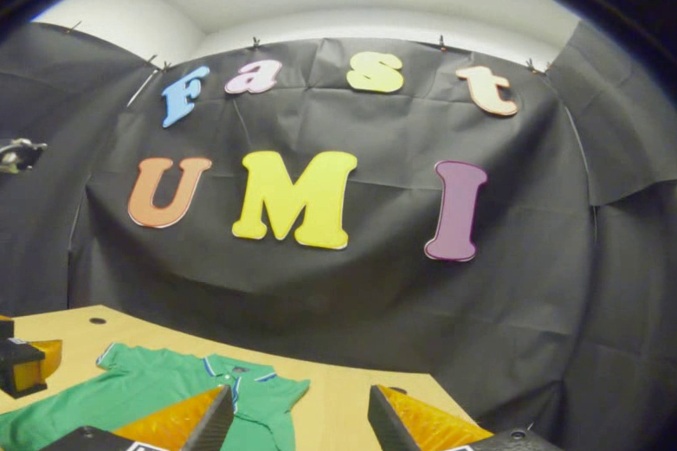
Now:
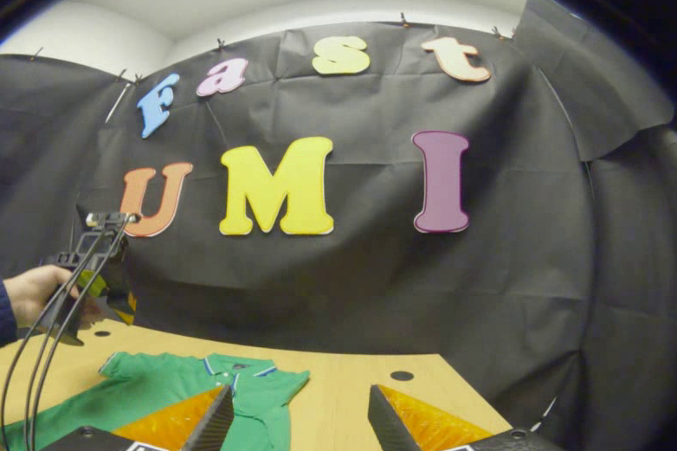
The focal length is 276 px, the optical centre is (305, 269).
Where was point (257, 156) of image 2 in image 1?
[280, 162]
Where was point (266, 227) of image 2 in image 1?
[280, 234]
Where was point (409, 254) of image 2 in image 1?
[415, 277]
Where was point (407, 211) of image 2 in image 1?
[419, 236]
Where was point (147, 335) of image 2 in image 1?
[145, 327]
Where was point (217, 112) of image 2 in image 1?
[244, 112]
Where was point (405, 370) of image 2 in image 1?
[399, 386]
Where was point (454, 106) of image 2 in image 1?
[478, 137]
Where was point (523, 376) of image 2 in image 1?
[506, 401]
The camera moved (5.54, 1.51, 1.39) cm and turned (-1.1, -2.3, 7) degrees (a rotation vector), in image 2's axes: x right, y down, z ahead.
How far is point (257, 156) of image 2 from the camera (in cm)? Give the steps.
Same point in image 1: (280, 162)
Lens distortion: too large to triangulate
Estimated depth ≈ 76.7 cm
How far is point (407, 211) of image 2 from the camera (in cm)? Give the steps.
Same point in image 1: (419, 236)
Lens distortion: too large to triangulate
Estimated depth ≈ 64.4 cm
